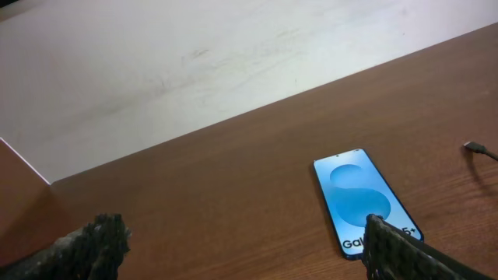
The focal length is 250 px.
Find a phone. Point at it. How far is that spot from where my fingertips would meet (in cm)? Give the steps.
Where the fingertips would meet: at (247, 229), depth ≈ 9.5 cm
Phone: at (359, 194), depth ≈ 29.9 cm
Ahead = object depth - fingertip depth = 29.9 - 9.5 = 20.4 cm
Right of the fingertips ≈ 13.1 cm
Down from the fingertips ≈ 3.0 cm
Distance = √(ahead² + right² + down²) = √(20.4² + 13.1² + 3.0²) = 24.4 cm
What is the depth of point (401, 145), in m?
0.352
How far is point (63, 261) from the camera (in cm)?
6.5
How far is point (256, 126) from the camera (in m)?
0.551
